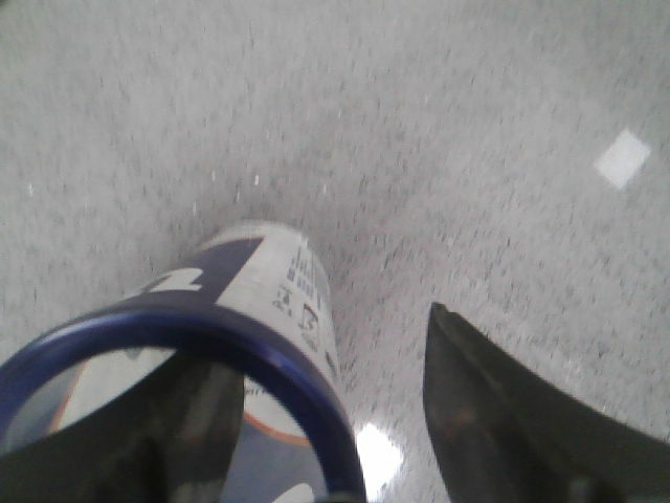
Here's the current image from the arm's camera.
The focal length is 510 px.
depth at pixel [21, 262] ... 29.7 cm.
depth at pixel [39, 469] ... 6.3 cm.
depth at pixel [181, 215] ... 31.7 cm.
depth at pixel [303, 135] ... 34.3 cm.
depth at pixel [328, 47] ... 36.4 cm.
